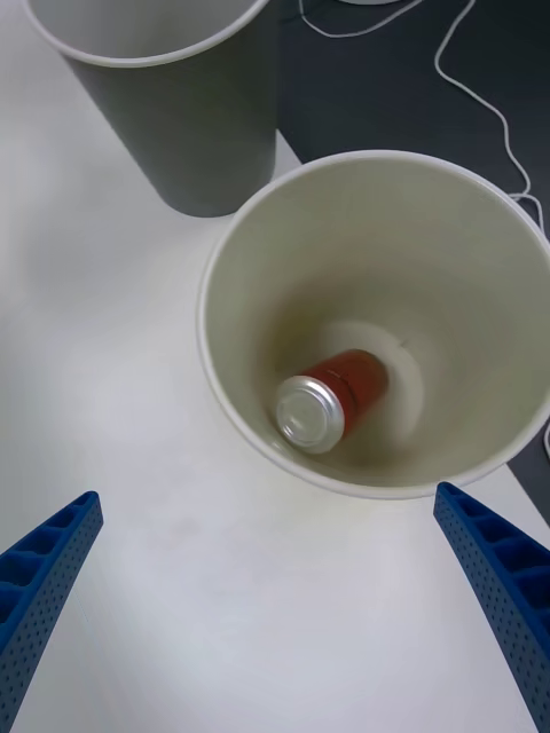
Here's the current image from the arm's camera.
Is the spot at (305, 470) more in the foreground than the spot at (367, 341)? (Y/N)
Y.
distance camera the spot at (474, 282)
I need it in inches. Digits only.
12.8
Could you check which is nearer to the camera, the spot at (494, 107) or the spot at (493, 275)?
spot at (493, 275)
